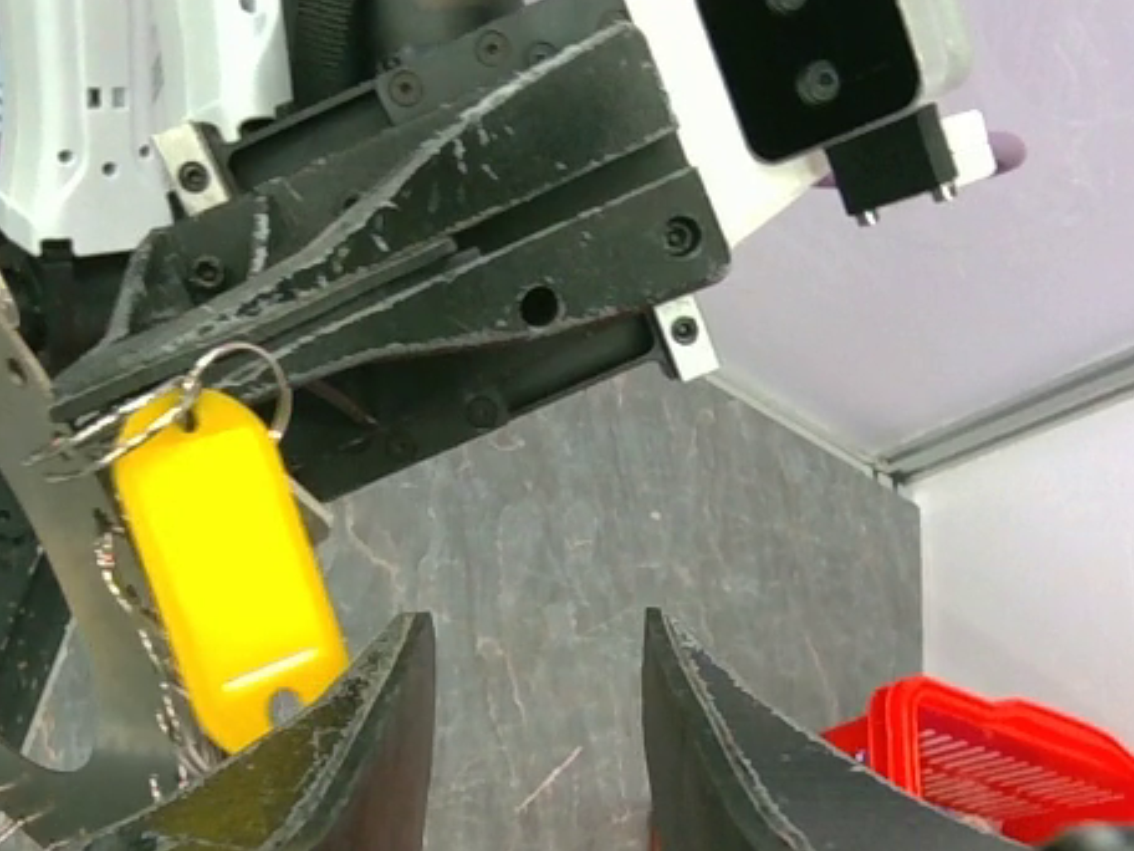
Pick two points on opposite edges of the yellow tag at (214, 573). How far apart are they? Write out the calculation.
Real size ≈ 1.9 cm
Edges: (153, 594), (309, 541)
Size in the image = √((309 - 153)² + (594 - 541)²) = 165 px
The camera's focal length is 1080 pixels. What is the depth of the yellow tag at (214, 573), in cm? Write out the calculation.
Depth = focal length × real size / size in the image = 1080 × 1.9 / 165 = 12.4 cm
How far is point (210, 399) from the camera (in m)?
0.135
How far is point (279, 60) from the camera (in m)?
0.311
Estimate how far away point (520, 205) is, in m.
0.187
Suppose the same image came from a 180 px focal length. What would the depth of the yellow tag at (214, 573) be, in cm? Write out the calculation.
Depth = focal length × real size / size in the image = 180 × 1.9 / 165 = 2.1 cm
